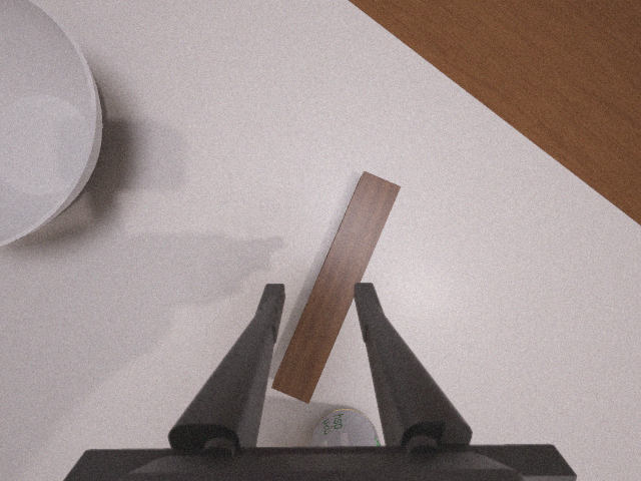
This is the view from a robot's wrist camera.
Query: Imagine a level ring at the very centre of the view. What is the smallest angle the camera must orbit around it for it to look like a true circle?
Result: Approximately 1 deg.
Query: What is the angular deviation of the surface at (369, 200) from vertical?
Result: Approximately 90 deg.
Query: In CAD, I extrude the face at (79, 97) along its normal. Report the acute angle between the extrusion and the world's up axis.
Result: Approximately 43 deg.
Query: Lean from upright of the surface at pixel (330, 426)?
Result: Approximately 0 deg.
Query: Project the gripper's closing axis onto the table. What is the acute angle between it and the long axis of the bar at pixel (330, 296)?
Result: Approximately 66 deg.
